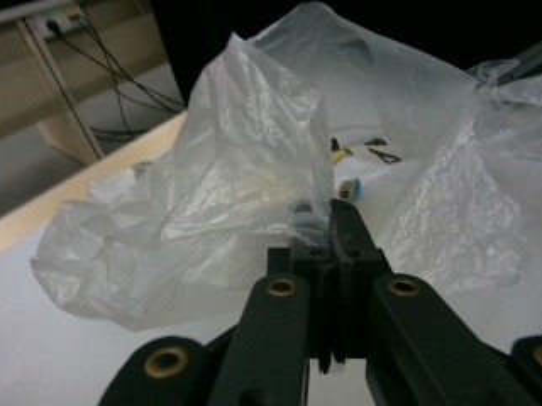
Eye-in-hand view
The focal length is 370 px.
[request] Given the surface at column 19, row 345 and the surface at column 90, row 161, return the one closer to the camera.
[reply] the surface at column 19, row 345
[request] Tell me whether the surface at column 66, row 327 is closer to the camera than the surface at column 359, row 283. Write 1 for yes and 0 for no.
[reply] 0
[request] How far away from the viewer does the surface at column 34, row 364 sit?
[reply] 27.0 centimeters
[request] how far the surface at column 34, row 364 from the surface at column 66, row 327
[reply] 3.1 centimeters
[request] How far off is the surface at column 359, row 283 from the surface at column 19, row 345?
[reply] 30.5 centimeters
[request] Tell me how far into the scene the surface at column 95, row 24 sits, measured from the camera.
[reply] 151.1 centimeters
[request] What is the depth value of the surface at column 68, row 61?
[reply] 150.4 centimeters
